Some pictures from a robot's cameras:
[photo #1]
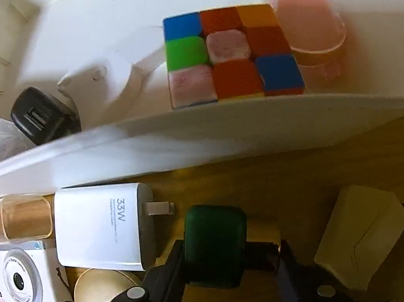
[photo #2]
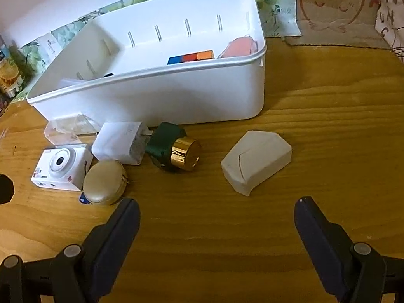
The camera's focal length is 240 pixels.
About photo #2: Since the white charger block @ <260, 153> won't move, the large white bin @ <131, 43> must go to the right in the image to meet it.
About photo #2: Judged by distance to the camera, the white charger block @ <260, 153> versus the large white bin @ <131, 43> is closer.
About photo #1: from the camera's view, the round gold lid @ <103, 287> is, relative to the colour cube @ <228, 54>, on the left.
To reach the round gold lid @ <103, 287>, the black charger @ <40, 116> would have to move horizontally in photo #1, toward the right.
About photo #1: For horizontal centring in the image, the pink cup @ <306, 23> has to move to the left.
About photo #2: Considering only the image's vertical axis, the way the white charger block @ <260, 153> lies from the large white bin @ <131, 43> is down.
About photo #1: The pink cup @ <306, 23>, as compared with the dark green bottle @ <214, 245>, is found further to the right in the image.
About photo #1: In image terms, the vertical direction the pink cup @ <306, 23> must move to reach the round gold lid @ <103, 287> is down.
